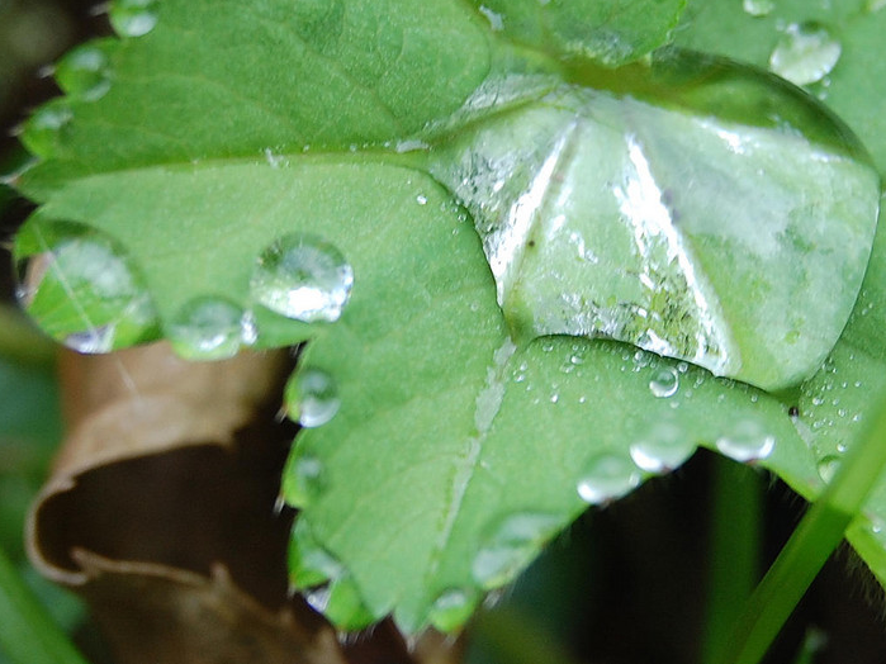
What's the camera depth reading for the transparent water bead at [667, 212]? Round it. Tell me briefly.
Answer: 6 cm, roughly.
